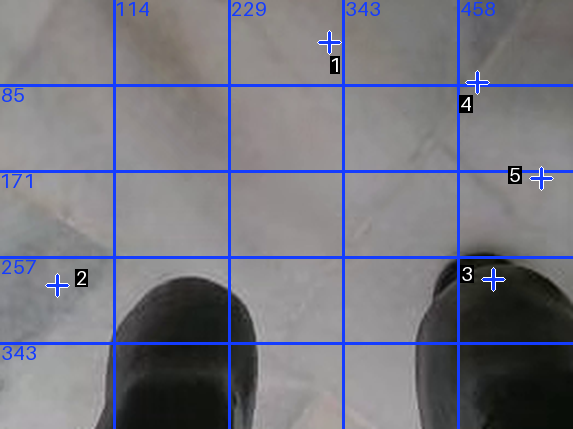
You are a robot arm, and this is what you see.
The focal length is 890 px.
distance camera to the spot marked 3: 4 inches
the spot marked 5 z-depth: 24 inches
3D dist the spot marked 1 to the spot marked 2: 10 inches
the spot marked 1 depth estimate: 24 inches
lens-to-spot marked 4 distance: 24 inches
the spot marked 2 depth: 26 inches
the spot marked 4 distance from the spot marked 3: 21 inches
